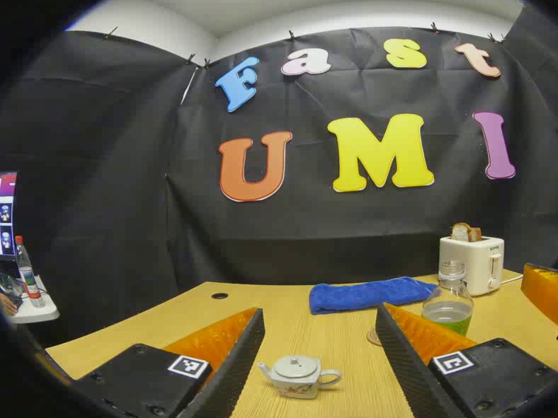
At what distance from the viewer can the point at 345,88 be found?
2.443ft

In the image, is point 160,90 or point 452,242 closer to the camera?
point 452,242

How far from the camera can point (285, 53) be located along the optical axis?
89.6 centimetres

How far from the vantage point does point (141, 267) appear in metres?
0.764

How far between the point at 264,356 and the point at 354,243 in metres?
0.484

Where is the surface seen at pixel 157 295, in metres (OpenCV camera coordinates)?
(-0.527, 0.395, 0.790)

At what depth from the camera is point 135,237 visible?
2.535ft

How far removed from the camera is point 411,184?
0.621m

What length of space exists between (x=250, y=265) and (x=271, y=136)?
563mm

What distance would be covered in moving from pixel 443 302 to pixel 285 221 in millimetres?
631

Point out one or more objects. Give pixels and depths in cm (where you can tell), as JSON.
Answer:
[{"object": "water bottle", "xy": [448, 302]}, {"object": "pale wooden table", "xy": [352, 409]}, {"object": "round coaster", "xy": [374, 337]}, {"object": "blue cloth", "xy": [367, 293], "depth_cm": 51.3}, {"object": "teapot", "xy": [298, 376], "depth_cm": 18.0}, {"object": "white toaster", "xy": [472, 262], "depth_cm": 36.3}]

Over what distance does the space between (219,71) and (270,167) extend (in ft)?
2.545

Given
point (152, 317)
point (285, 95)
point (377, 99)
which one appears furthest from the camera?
point (285, 95)

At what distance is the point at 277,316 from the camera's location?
48.3 centimetres

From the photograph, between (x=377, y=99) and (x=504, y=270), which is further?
(x=377, y=99)

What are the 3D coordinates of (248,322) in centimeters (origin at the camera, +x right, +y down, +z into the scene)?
(-2.2, 7.9, 12.5)

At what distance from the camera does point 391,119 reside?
66.0 cm

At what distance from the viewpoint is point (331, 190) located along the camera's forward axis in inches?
28.64
